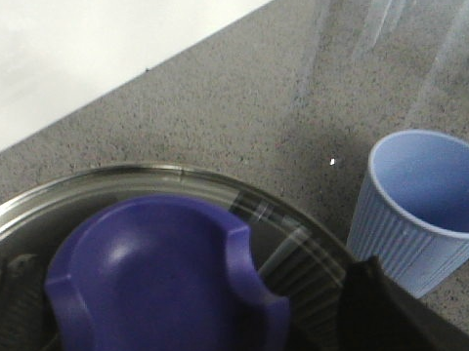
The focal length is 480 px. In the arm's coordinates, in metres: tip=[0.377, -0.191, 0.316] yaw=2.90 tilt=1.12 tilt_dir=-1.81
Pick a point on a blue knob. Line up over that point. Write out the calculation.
Blue knob: at (162, 303)
Going straight down, the gripper lands at: (193, 319)
Error right in the picture ≈ -0.008 m
Error up in the picture ≈ 0.004 m
Picture right, in the arm's axes = (cos(yaw), sin(yaw)) = (cos(2.90), sin(2.90)) = (-0.971, 0.239)
Picture up, in the arm's axes = (-sin(yaw), cos(yaw)) = (-0.239, -0.971)
Move = error right × picture right + error up × picture up = -0.008 × (-0.971, 0.239) + 0.004 × (-0.239, -0.971) = (0.007, -0.006) m
Target = tip + move = (0.377, -0.191) + (0.007, -0.006) = (0.384, -0.197) m
Distance to move = √(0.007² + (-0.006)²) = 0.009 m
Lined up before the move (within 0.02 m)? 0.009 < 0.02, so yes
